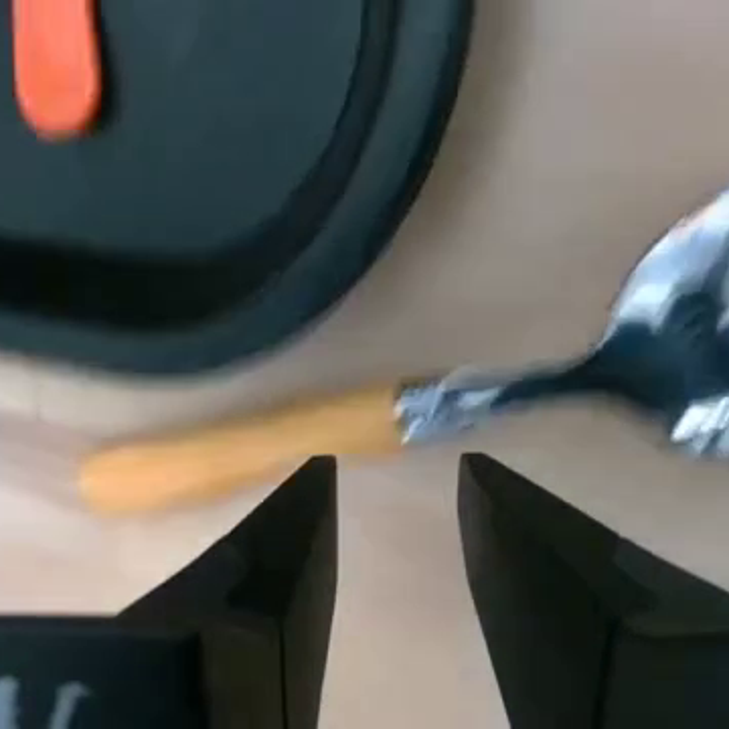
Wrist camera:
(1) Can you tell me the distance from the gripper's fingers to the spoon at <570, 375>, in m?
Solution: 0.034 m.
